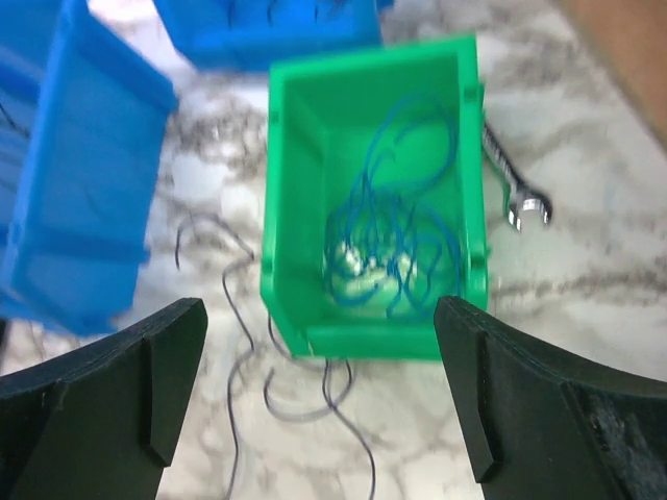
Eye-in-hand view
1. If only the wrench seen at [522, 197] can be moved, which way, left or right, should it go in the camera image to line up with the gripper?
left
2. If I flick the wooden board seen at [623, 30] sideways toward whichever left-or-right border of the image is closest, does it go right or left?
right
